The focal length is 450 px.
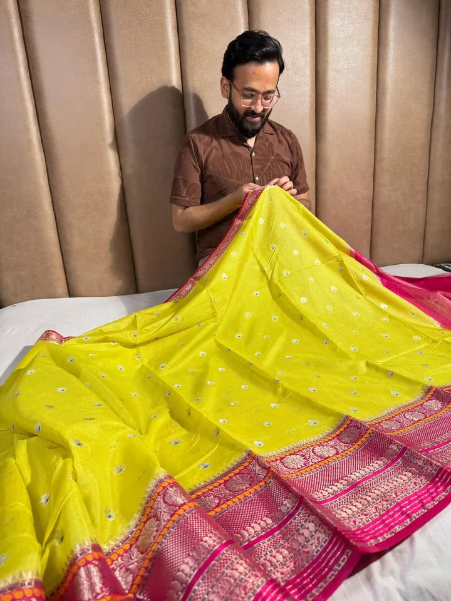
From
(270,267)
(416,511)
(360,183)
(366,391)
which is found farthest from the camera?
(360,183)

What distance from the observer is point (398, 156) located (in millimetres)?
1864

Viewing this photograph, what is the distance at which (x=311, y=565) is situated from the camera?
548 millimetres

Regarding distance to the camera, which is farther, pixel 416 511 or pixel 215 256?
pixel 215 256

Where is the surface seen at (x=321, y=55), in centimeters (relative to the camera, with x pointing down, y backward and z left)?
(-94, -171, -37)

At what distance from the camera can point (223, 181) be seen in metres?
1.57

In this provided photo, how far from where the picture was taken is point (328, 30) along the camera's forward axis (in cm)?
169

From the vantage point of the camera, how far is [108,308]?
5.00ft

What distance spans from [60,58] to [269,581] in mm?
1621

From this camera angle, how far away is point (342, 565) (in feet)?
1.76

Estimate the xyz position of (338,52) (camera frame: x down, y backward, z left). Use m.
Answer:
(-0.95, -1.71, -0.43)

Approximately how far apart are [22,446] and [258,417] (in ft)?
1.35

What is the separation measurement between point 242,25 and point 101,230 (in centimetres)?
90

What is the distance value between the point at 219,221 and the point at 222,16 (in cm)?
73

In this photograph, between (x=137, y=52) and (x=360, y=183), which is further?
(x=360, y=183)

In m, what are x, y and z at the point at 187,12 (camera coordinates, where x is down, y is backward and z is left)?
(-1.00, -1.55, 0.13)

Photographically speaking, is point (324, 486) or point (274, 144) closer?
point (324, 486)

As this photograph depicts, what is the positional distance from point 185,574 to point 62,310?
1165mm

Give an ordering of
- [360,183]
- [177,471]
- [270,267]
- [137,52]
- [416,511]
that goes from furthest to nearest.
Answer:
[360,183] → [137,52] → [270,267] → [177,471] → [416,511]

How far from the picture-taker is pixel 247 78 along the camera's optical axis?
1439 mm

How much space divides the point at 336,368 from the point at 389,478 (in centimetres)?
36

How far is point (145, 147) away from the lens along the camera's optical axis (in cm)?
162

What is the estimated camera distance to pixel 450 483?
64 centimetres
